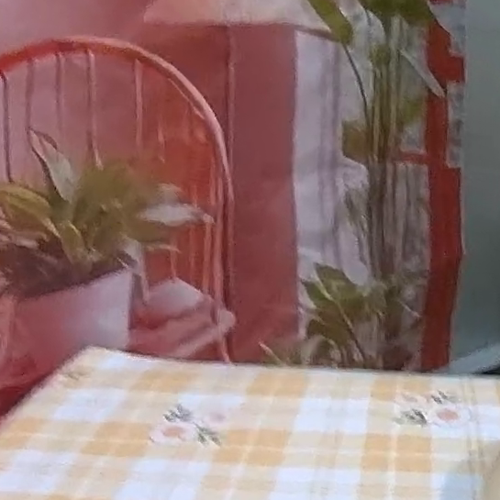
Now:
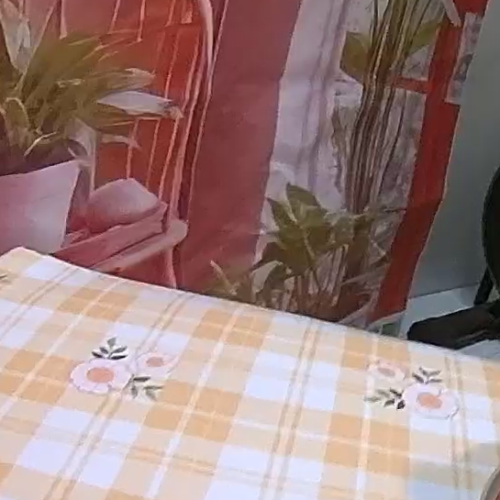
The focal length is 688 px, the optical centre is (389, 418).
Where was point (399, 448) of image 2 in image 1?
[422, 451]
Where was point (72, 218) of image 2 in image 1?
[132, 319]
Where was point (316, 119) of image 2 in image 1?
[330, 203]
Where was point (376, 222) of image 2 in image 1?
[405, 287]
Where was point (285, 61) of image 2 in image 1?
[292, 156]
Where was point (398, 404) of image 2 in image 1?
[420, 420]
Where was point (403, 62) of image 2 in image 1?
[399, 139]
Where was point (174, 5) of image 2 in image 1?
[187, 125]
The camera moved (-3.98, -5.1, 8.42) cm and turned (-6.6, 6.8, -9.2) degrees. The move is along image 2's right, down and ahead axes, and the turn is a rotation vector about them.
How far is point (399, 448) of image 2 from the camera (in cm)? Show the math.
Same point in image 1: (422, 451)
Lens distortion: small
Corrected for the turn = (422, 451) rotated by (6.6, -6.8, 9.2) degrees = (341, 370)
Disparity in y = 370 − 448 = -78 px
Pixels from centre = 370 − 418 = -48 px
Depth = (focal length × move down − pixels from centre × move ahead) ÷ disparity = (688 × (-5.1) − (-48) × 8.42) ÷ (-78) = (-3508.8 − (-404.16)) ÷ (-78) = -3104.64 ÷ (-78) = 39.8 cm
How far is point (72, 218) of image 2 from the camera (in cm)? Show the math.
Same point in image 1: (132, 319)
Lens distortion: too large to triangulate
Depth ≈ 57.1 cm
